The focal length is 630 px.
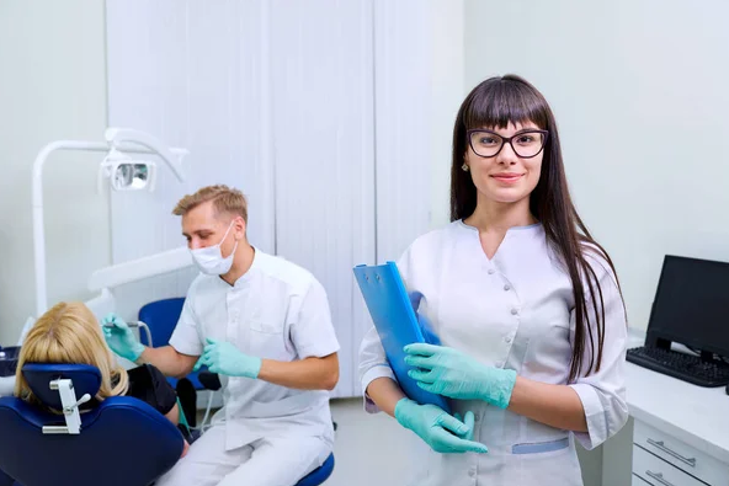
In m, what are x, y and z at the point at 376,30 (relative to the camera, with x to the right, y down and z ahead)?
(0.06, -1.16, 3.44)

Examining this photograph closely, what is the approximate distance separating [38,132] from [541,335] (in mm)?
2894

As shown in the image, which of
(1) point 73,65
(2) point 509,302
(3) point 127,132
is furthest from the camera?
(1) point 73,65

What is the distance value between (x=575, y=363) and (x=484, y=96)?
0.46 metres

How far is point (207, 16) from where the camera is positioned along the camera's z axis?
321 centimetres

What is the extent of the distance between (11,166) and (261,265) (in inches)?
71.9

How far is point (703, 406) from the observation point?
167 centimetres

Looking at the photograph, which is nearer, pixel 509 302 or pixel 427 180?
pixel 509 302

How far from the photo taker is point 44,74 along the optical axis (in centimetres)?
310

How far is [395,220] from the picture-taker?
3555mm

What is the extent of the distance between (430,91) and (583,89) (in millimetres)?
1040

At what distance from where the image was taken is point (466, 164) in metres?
1.12

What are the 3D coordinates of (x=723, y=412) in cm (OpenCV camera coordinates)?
(92, 44, 162)

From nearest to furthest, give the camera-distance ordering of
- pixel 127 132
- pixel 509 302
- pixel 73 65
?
pixel 509 302, pixel 127 132, pixel 73 65

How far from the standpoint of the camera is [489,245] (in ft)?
3.64

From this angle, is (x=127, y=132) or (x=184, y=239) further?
(x=184, y=239)

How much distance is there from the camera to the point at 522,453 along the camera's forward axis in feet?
3.47

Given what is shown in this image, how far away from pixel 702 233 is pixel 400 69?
1896 mm

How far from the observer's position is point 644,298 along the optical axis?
7.80 ft

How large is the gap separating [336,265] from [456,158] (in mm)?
2423

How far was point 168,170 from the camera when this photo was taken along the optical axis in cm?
321

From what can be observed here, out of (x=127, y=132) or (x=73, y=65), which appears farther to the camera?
(x=73, y=65)

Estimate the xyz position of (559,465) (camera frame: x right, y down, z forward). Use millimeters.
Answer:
(332, 379, 1075)
